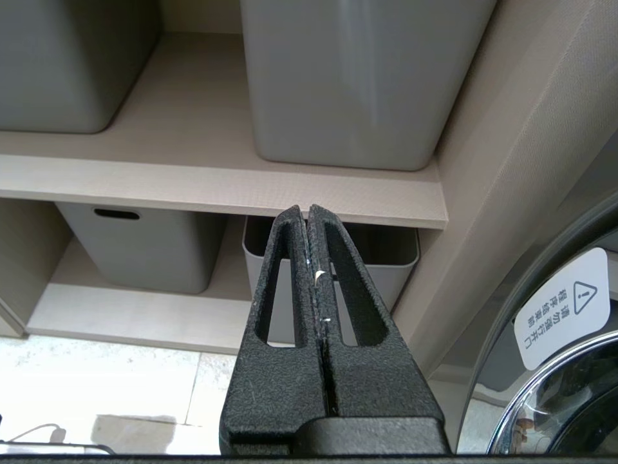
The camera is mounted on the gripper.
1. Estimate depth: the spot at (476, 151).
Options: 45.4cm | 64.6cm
45.4cm
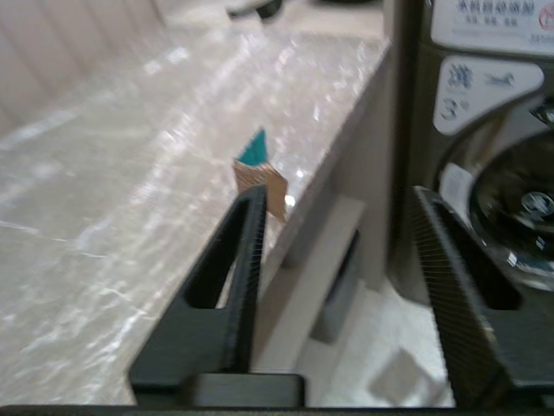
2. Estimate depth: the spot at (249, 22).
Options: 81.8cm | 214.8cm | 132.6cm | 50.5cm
81.8cm
